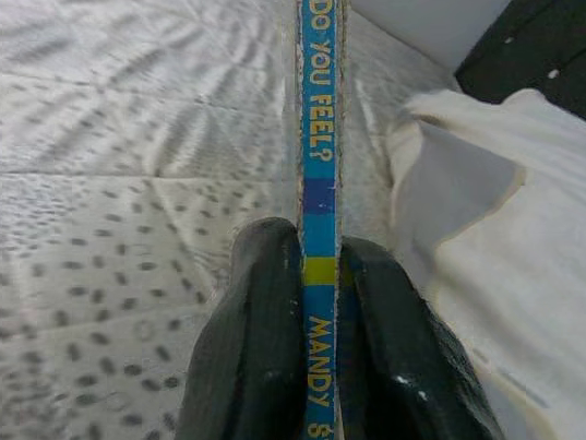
- is the surface at (31,302) closer than 3 inches to the camera
True or false?
- false
- which one is more distant the surface at (336,43) or the surface at (44,131)
- My answer is the surface at (44,131).
- Length of the straight line joining the surface at (565,427) and the surface at (44,131) (inches)?
- About 12.1 inches, straight-line.
- What depth would a depth sensor at the camera report for the surface at (492,292) (inches)?
- The surface at (492,292) sits about 8.7 inches away.
- Tell me how far it is between the surface at (31,302) and the surface at (307,135). In inches, please.
- It comes to 6.9 inches.
